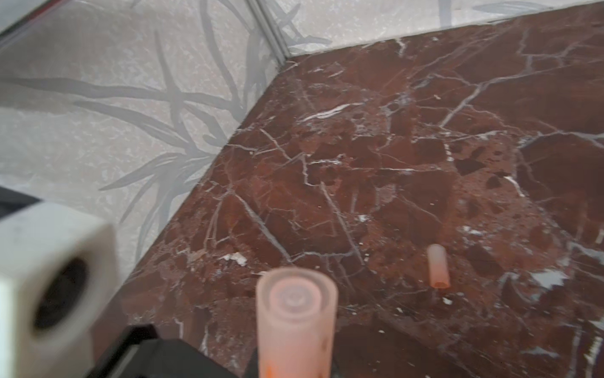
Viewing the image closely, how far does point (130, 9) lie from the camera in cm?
50.6

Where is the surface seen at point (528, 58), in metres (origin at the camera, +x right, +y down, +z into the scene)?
(0.289, -0.155, 0.386)

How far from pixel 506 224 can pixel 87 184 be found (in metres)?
0.62

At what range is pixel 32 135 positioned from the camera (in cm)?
43.1

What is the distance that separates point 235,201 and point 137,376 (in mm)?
390

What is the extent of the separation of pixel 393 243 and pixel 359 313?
0.265 feet

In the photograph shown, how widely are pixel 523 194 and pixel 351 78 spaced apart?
346 mm

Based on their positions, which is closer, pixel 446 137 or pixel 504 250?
pixel 504 250

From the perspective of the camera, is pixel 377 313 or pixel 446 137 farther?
pixel 446 137

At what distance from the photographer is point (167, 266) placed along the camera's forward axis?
1.546ft

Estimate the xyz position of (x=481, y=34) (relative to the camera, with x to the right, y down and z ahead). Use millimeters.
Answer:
(272, -219, 455)

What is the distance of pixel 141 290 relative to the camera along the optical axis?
46.4 cm

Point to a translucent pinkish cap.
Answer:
(295, 336)

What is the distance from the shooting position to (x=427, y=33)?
521 mm

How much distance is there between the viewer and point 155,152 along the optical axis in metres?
0.57

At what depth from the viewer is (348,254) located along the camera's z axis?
1.106 feet

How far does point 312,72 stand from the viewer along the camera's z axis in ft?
2.06

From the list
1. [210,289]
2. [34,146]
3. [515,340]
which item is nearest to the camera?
[515,340]
